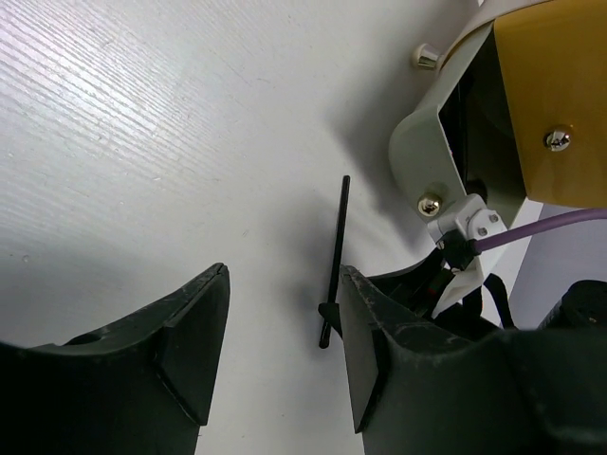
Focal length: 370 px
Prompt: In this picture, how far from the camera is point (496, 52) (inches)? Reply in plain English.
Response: The camera sees point (496, 52) at a depth of 13.0 inches.

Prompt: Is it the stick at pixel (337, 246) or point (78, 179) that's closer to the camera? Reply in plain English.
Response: Of the stick at pixel (337, 246) and point (78, 179), the shallower in depth is point (78, 179).

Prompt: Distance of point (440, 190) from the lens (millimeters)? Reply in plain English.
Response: Point (440, 190) has a depth from the camera of 343 millimeters.

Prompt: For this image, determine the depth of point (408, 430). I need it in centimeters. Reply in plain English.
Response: Measured from the camera, point (408, 430) is 6.5 centimeters away.

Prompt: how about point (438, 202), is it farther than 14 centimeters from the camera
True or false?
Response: true

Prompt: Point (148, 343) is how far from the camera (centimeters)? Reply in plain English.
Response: From where the picture was taken, point (148, 343) is about 7.3 centimeters away.

